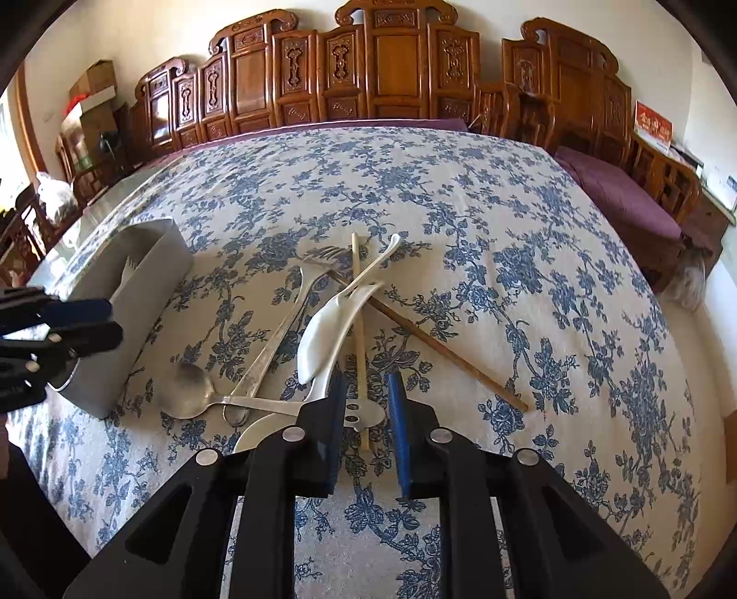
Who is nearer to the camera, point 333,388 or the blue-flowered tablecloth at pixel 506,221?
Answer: point 333,388
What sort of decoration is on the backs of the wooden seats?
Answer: They have ornate carved designs in the wood.
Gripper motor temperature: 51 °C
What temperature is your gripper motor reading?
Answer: 51 °C
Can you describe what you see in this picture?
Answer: Several spoons, a fork and chopsticks lie in a pile on a cloth-covered table, with a grey box to the left, carved wooden seating behind, and black gripper jaws in the foreground.
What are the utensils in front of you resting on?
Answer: A table covered with a cloth
